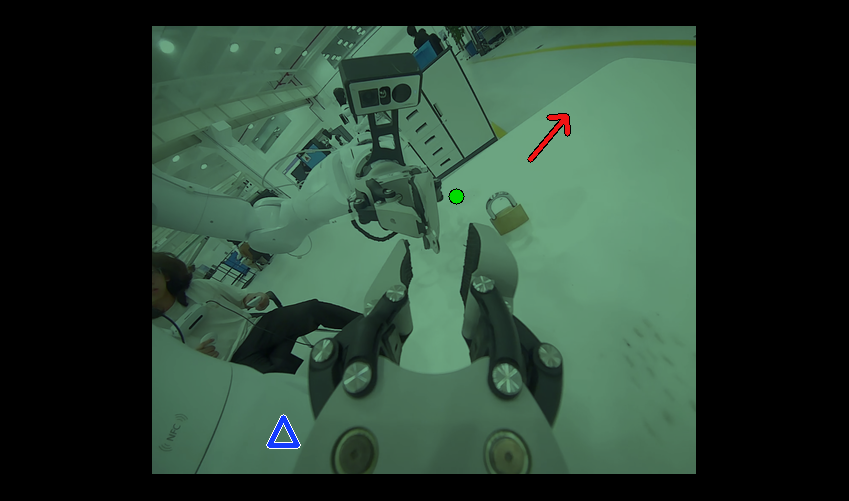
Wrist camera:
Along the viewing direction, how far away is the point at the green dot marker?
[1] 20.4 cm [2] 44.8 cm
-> 2
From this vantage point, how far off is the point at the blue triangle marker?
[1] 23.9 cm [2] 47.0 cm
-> 1
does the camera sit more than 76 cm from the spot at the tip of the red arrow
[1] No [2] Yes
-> 1
